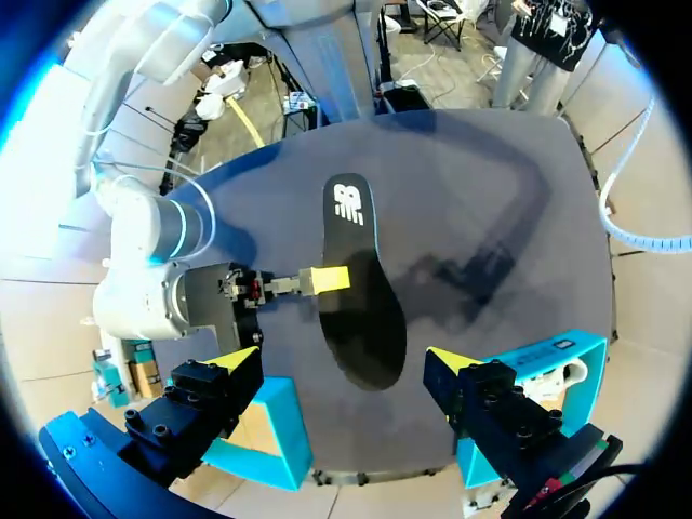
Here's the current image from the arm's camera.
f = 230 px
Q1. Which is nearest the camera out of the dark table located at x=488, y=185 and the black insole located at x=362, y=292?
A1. The black insole.

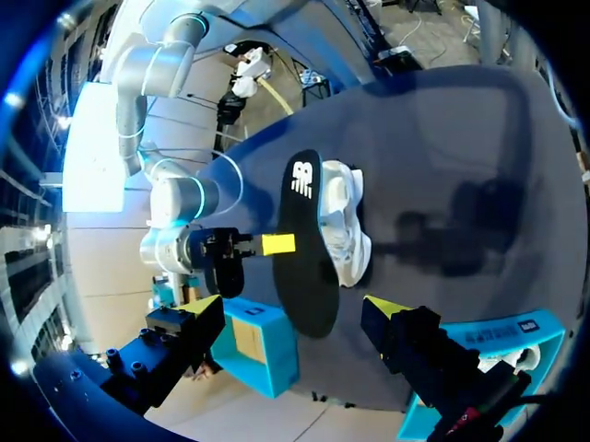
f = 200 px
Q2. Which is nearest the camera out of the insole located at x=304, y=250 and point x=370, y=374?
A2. The insole located at x=304, y=250.

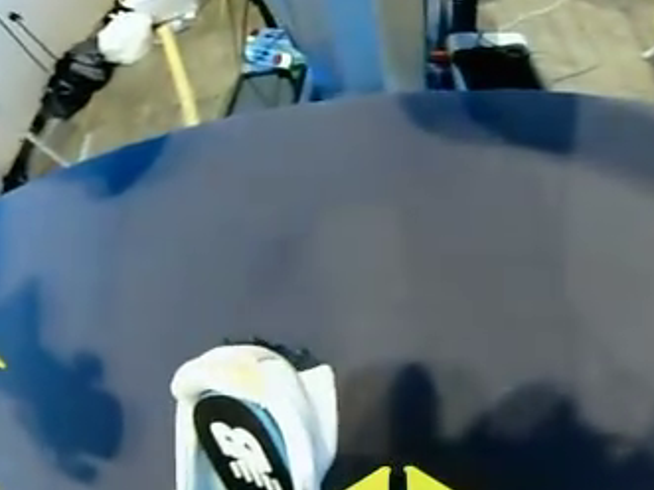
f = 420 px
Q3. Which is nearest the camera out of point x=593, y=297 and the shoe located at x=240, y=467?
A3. The shoe located at x=240, y=467.

